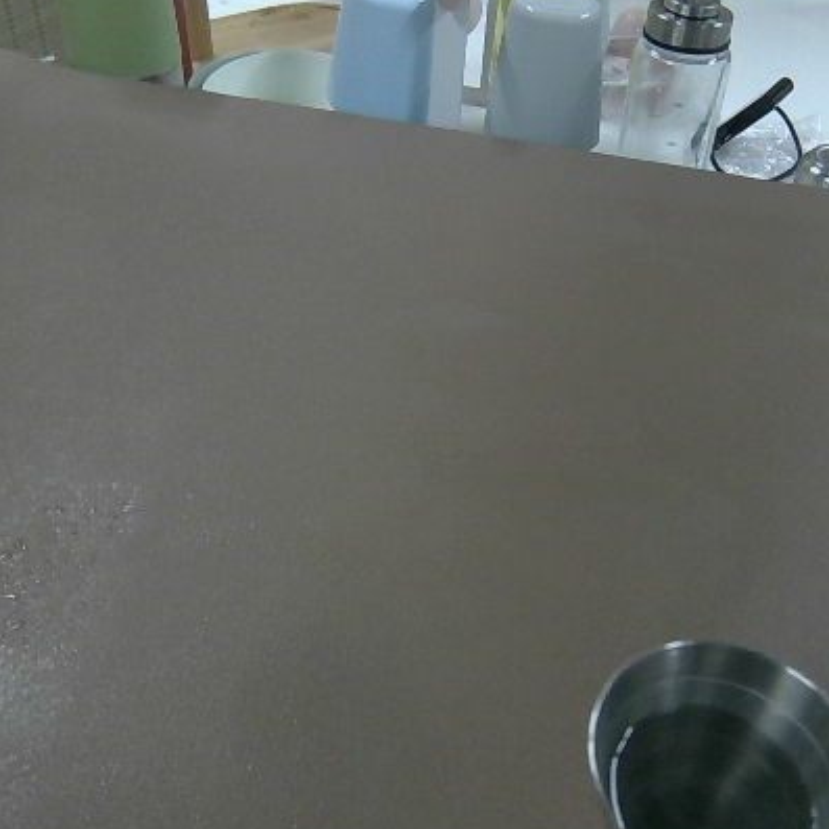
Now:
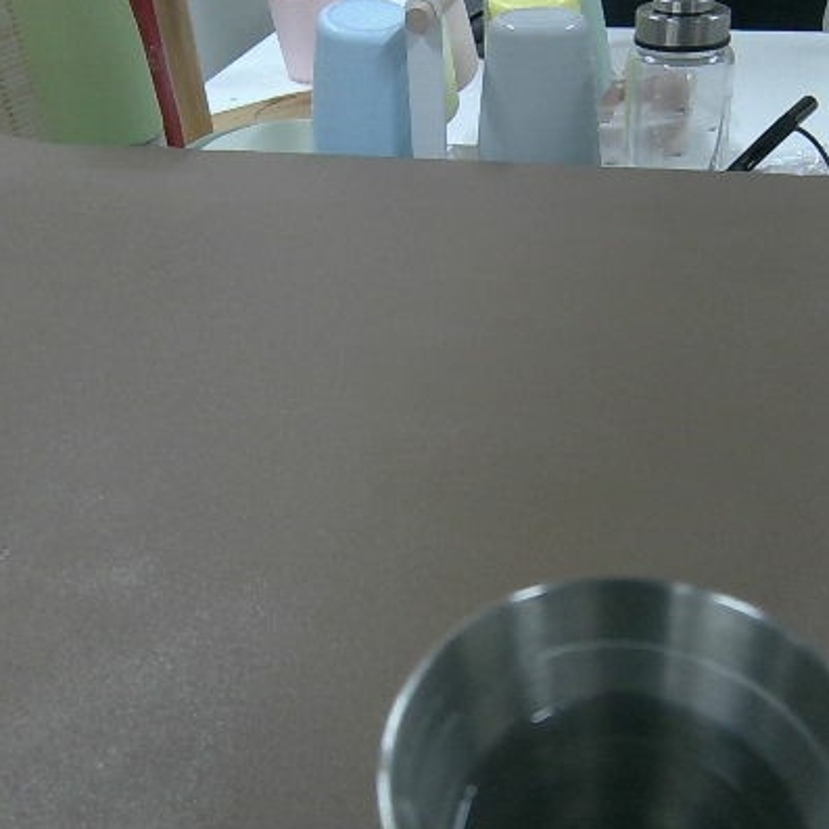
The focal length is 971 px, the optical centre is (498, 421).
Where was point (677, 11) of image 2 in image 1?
[686, 14]
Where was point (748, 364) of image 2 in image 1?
[729, 372]
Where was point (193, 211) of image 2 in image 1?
[232, 167]
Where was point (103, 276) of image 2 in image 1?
[158, 232]
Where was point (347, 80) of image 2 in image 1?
[373, 42]
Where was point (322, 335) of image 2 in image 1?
[366, 313]
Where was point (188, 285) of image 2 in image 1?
[239, 249]
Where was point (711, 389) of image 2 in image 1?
[698, 394]
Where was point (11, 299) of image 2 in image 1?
[76, 250]
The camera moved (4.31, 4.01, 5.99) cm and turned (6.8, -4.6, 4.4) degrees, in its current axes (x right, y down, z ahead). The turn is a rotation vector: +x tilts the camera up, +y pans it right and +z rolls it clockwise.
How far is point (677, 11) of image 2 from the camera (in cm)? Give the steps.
Match in image 1: (686, 14)
Lens distortion: small
With the camera's turn undone = (686, 14) rotated by (-6.8, 4.6, -4.4) degrees = (732, 122)
Disparity in y = 122 - 11 = 111 px
Pixels from centre = 122 - 421 = -299 px
Depth = (focal length * move down - pixels from centre * move ahead) / disparity = (971 * 4.01 - (-299) * 5.99) / 111 = (3893.71 - (-1791.01)) / 111 = 5684.72 / 111 = 51.2 cm
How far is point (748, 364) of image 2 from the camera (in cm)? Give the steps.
Match in image 1: (729, 372)
Lens distortion: small
With the camera's turn undone = (729, 372) rotated by (-6.8, 4.6, -4.4) degrees = (813, 466)
Disparity in y = 466 - 364 = 102 px
Pixels from centre = 466 - 421 = 45 px
Depth = (focal length * move down - pixels from centre * move ahead) / disparity = (971 * 4.01 - 45 * 5.99) / 102 = (3893.71 - 269.55) / 102 = 3624.16 / 102 = 35.5 cm
